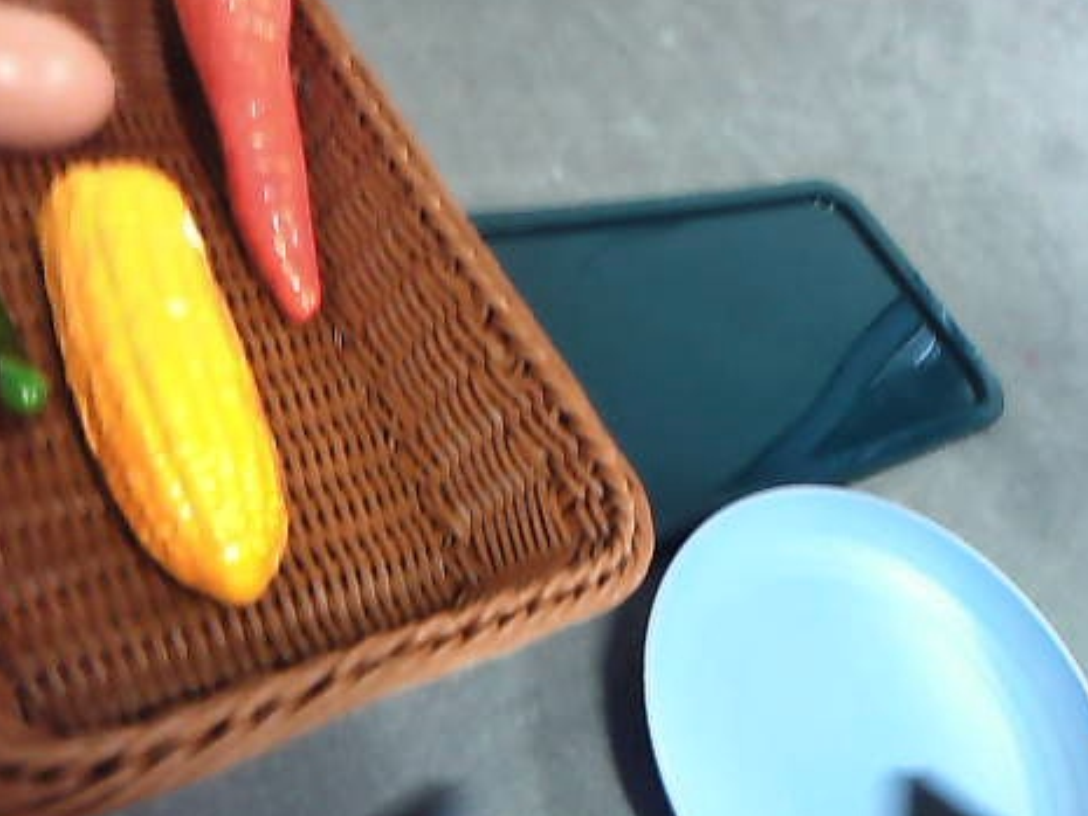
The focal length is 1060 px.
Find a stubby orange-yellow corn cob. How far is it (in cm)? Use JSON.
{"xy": [162, 379], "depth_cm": 28.0}
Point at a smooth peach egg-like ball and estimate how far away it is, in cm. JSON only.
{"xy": [10, 75], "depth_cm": 32.5}
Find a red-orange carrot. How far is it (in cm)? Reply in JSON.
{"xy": [256, 132], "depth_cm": 35.1}
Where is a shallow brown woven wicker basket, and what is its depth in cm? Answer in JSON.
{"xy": [504, 487], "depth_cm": 34.0}
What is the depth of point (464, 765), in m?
0.323
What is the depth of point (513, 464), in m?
0.339
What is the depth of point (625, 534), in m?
0.314
